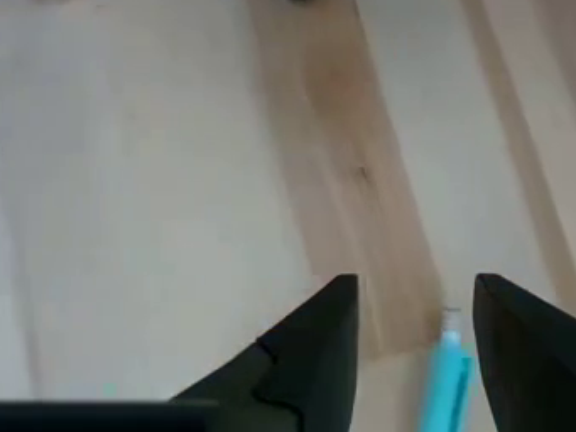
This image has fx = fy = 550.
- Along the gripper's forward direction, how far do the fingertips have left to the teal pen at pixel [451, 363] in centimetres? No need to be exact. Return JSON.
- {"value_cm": 4}
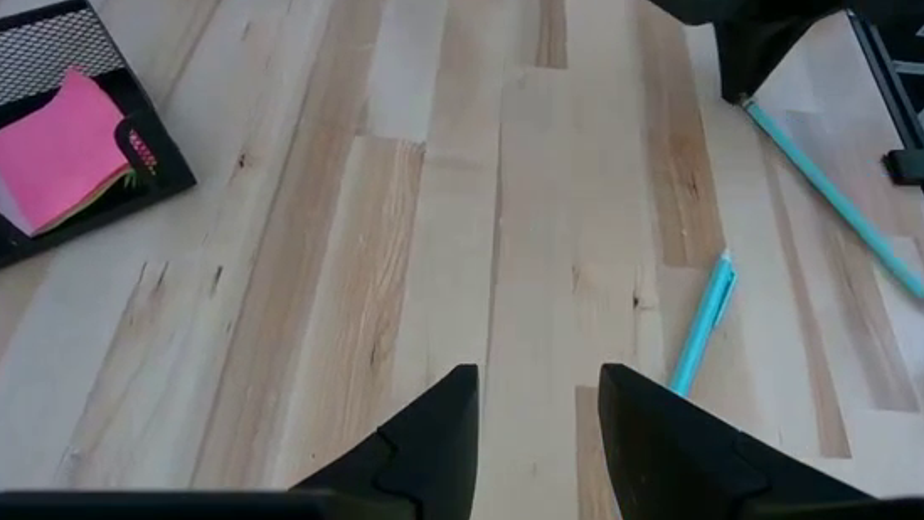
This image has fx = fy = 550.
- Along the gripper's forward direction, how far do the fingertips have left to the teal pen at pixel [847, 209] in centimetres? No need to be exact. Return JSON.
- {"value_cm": 24}
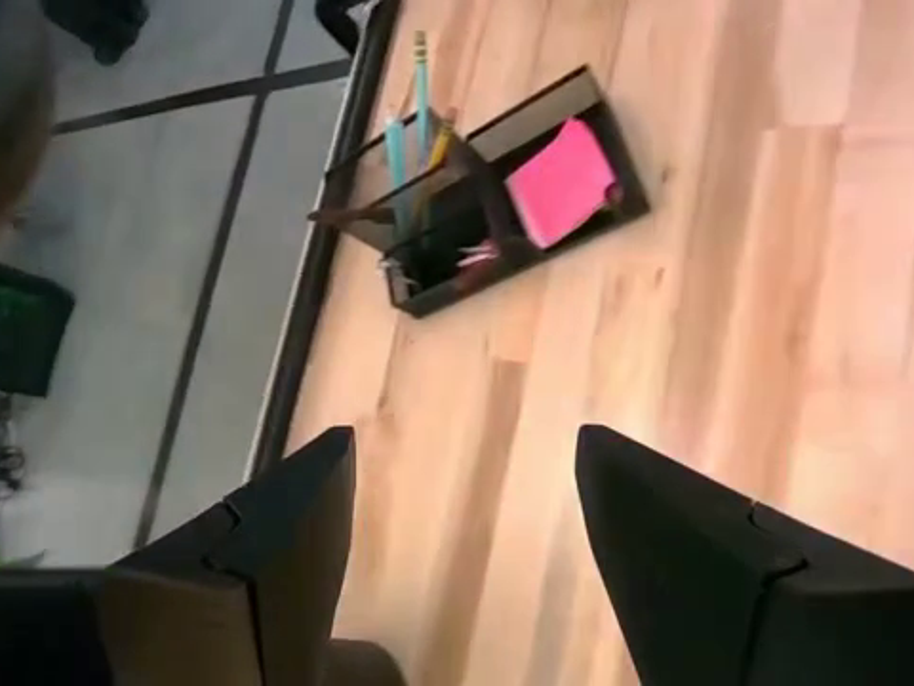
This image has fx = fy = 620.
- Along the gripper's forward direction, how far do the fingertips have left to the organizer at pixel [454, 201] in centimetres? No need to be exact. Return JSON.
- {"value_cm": 40}
